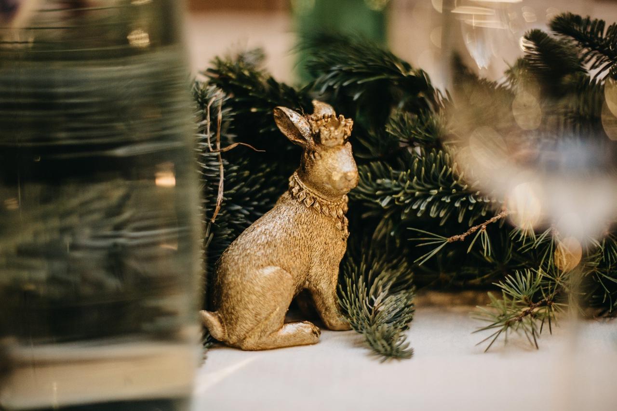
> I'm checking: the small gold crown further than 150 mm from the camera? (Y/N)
Y.
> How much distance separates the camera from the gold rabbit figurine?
~375 mm.
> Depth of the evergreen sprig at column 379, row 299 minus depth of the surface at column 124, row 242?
~97 mm.
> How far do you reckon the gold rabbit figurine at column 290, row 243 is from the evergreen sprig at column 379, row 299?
~58 mm.
